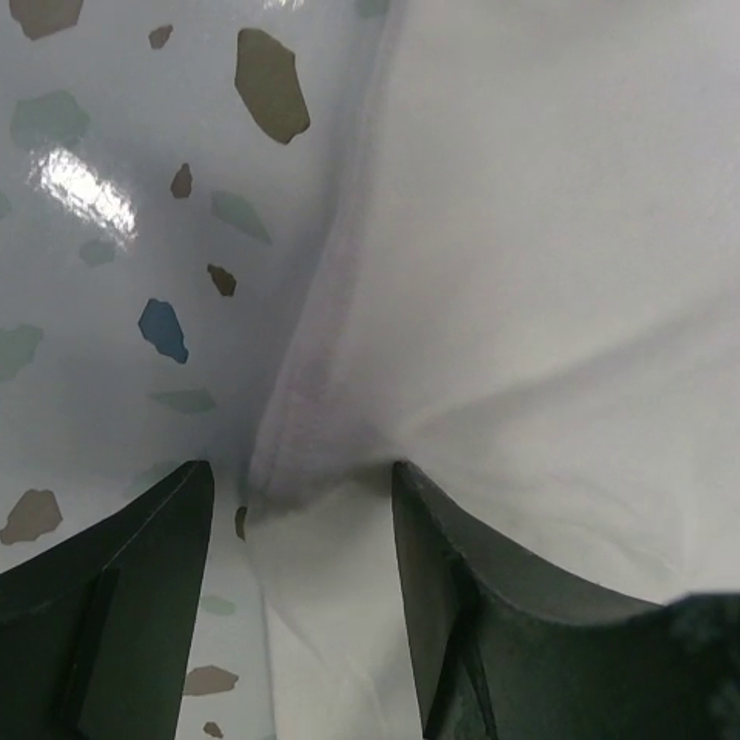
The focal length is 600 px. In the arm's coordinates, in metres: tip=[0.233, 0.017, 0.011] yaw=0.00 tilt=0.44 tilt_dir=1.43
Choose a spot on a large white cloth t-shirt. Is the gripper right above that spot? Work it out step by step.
Large white cloth t-shirt: at (571, 310)
Where the gripper would land: (300, 464)
Gap right in the image: about 0.065 m
Gap up in the image: about 0.040 m
Image right, in the arm's axes = (cos(yaw), sin(yaw)) = (cos(0.00), sin(0.00)) = (1.000, 0.000)
Image up, in the arm's axes = (-sin(yaw), cos(yaw)) = (0.000, 1.000)
Move = gap right * image right + gap up * image up = 0.065 * (1.000, 0.000) + 0.040 * (0.000, 1.000) = (0.065, 0.040) m
New position = tip + move = (0.233, 0.017) + (0.065, 0.040) = (0.298, 0.057) m
Length of the move = sqrt(0.065^2 + 0.040^2) = 0.076 m
Lined up (within 0.02 m)? 0.076 >= 0.02, so no
